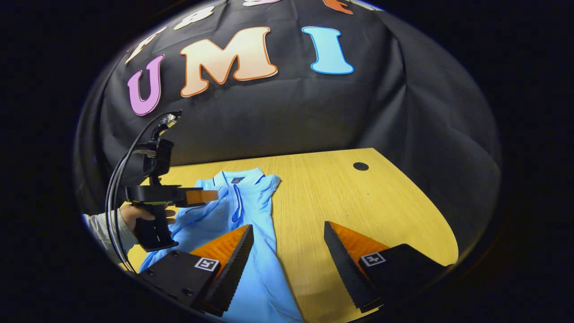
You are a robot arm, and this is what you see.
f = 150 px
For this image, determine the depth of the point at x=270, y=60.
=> 35.5 centimetres
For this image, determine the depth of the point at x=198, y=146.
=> 49.7 centimetres
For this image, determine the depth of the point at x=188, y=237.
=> 22.6 centimetres
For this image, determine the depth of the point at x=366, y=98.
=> 46.3 centimetres
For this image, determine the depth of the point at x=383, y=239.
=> 19.8 centimetres
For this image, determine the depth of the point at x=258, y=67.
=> 36.2 centimetres
